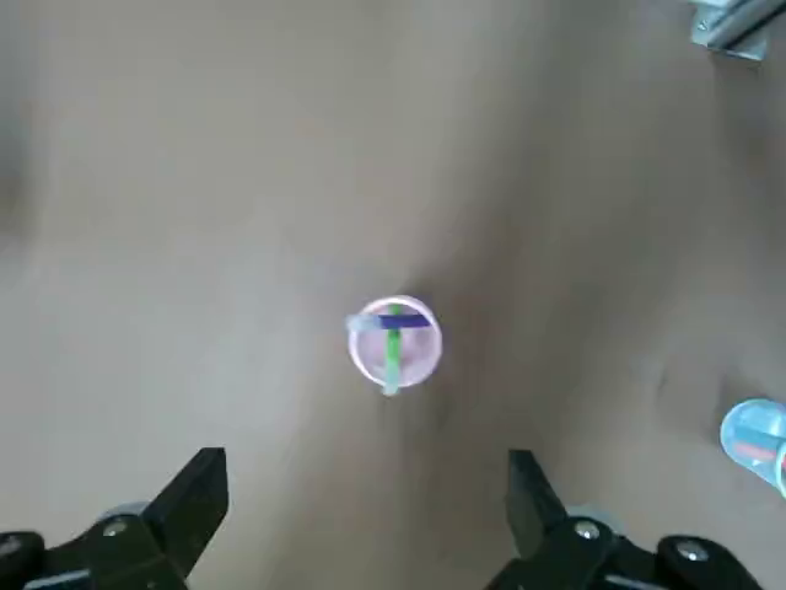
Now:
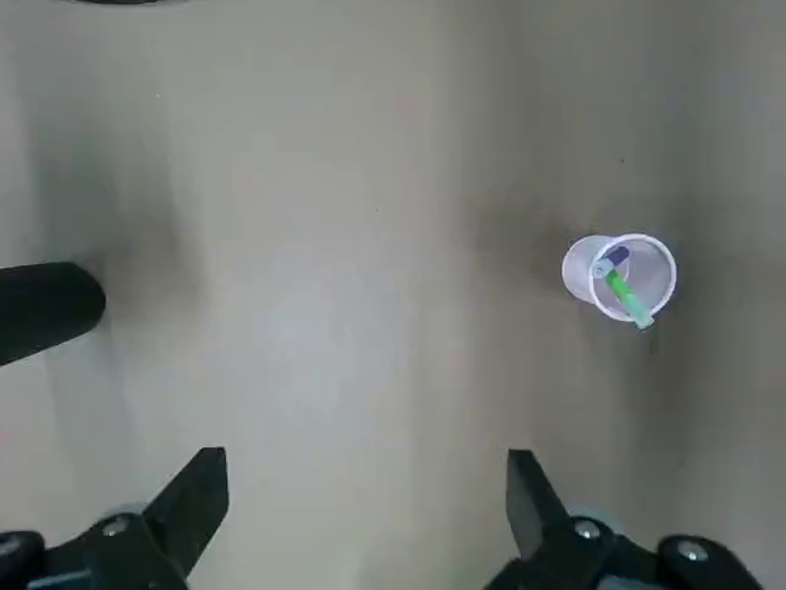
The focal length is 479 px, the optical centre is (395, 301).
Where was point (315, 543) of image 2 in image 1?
[66, 520]
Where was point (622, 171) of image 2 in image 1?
[449, 242]
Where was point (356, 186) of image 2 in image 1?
[196, 183]
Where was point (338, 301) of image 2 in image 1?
[151, 287]
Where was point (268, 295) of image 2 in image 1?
[89, 261]
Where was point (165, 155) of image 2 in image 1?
[30, 102]
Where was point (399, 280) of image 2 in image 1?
[213, 284]
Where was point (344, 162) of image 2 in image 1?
[191, 158]
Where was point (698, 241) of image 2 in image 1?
[509, 333]
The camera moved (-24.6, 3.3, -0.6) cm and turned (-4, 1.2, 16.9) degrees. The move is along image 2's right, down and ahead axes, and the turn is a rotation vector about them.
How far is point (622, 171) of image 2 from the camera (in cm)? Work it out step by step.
In image 1: (449, 242)
Lens distortion: small
Corrected for the turn = (449, 242) rotated by (4, -1.2, -16.9) degrees = (415, 196)
Disparity in x = 415 - 622 = -207 px
Pixels from centre = 415 - 395 = 20 px
Depth = (focal length × move right - pixels from centre × move ahead) / disparity = (479 × (-24.6) - 20 × (-0.6)) / (-207) = (-11783.4 - (-12)) / (-207) = -11771.4 / (-207) = 56.9 cm
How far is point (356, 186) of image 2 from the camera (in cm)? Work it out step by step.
In image 1: (196, 183)
Lens distortion: small
Corrected for the turn = (196, 183) rotated by (4, -1.2, -16.9) degrees = (150, 213)
Disparity in x = 150 - 356 = -206 px
Pixels from centre = 150 - 395 = -245 px
Depth = (focal length × move right - pixels from centre × move ahead) / disparity = (479 × (-24.6) - (-245) × (-0.6)) / (-206) = (-11783.4 - 147) / (-206) = -11930.4 / (-206) = 57.9 cm
